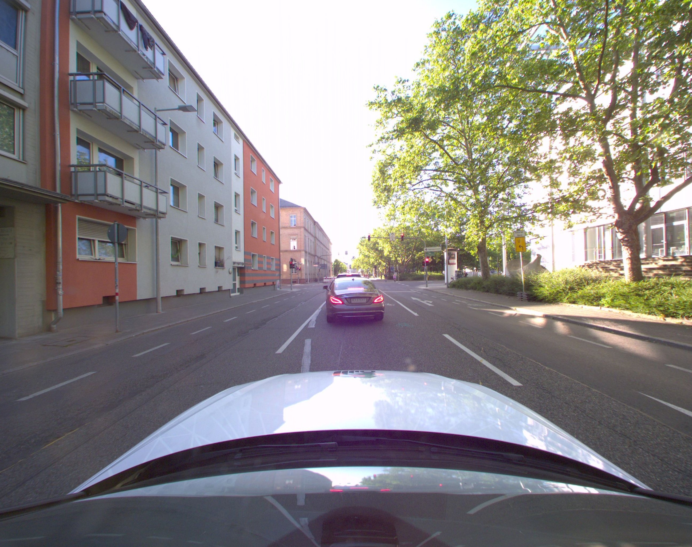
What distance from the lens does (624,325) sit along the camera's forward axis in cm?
691

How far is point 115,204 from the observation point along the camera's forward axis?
839 cm

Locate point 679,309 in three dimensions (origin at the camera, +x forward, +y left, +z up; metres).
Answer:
(7.05, -8.94, -1.02)

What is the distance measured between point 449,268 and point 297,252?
27.0m

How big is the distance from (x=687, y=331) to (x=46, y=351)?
1473 cm

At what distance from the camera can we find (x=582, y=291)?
10060mm

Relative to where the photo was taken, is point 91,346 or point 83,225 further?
point 83,225

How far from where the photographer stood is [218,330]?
25.4 feet

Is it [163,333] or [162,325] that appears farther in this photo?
[162,325]

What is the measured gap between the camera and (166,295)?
38.5 ft

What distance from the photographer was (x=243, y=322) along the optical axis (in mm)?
9075

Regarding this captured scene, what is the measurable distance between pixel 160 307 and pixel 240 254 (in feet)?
29.5

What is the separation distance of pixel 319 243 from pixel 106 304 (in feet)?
182

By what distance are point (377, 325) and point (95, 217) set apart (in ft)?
32.4

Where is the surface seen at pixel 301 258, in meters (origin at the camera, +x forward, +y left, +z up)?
(46.57, 8.87, 2.39)

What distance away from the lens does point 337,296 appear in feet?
25.2

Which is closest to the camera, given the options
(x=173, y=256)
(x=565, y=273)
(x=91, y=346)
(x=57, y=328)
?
(x=91, y=346)

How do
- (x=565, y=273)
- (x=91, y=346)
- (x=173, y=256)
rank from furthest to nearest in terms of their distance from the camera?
(x=173, y=256) → (x=565, y=273) → (x=91, y=346)

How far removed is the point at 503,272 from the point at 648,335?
1033 cm

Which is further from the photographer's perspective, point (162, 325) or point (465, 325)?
point (162, 325)

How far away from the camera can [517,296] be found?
559 inches

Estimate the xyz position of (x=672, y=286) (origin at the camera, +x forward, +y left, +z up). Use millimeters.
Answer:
(8087, -10033, -452)

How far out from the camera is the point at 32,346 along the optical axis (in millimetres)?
6159
